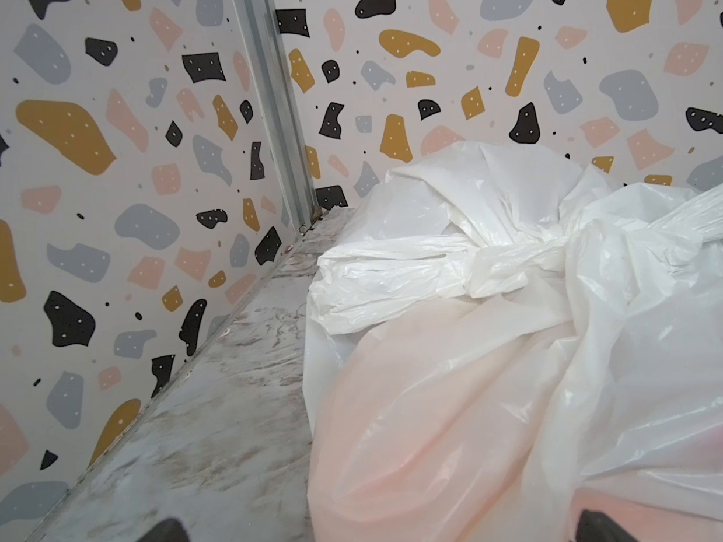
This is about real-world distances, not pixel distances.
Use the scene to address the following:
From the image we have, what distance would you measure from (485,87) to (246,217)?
0.302 meters

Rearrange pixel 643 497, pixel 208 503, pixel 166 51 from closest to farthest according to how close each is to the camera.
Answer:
pixel 643 497 < pixel 208 503 < pixel 166 51

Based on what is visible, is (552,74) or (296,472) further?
(552,74)

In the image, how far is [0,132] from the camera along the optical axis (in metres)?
0.273

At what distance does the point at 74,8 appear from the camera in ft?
1.039

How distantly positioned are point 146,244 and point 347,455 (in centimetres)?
29.6

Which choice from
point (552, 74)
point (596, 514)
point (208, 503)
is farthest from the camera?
point (552, 74)

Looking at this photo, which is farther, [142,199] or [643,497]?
[142,199]

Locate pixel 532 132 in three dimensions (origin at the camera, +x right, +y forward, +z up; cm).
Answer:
(19.2, 44.7, 14.2)

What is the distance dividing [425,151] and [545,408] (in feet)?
1.332

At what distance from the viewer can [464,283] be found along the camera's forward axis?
0.206 m

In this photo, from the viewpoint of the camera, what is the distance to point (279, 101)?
0.502 m

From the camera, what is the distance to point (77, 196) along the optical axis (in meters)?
0.314

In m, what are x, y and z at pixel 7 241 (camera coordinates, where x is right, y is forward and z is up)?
(-0.228, 0.272, 0.016)

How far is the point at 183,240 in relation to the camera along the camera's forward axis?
15.82 inches

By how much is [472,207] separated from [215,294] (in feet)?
1.047

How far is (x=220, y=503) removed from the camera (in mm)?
216

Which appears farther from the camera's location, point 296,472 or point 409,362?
point 296,472

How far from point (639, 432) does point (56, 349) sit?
0.367 m

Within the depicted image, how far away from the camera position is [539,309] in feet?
0.539

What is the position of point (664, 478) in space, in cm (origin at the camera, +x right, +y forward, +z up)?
(11.6, 13.6, -7.4)

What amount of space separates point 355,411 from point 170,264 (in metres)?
0.294

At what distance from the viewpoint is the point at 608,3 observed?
37.8 cm
